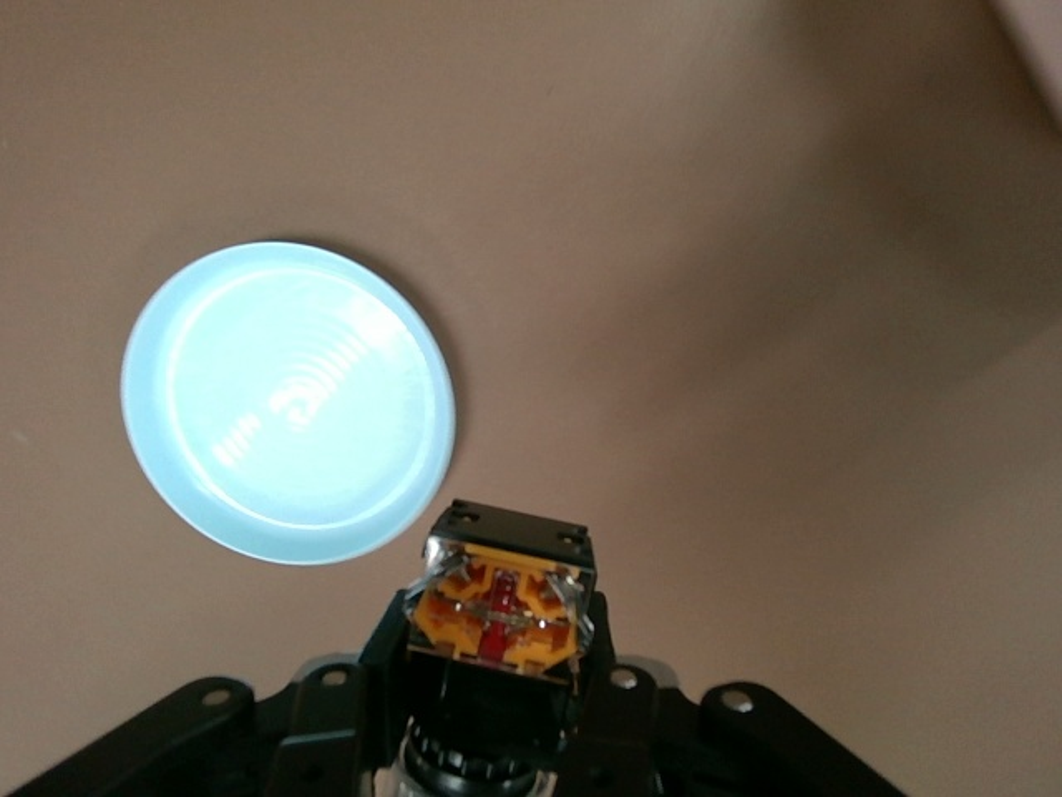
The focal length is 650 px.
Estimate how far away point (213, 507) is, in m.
0.376
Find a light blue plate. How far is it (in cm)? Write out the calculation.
Pixel: (289, 394)
Edges: (123, 403), (453, 403)
Apparent size = 453 - 123 = 330 px
Actual size: about 18.5 cm
Distance from the camera = focal length * actual size / apparent size = 650 * 18.5 / 330 = 36.4 cm
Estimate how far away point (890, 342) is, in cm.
36.4
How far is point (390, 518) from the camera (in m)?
0.377
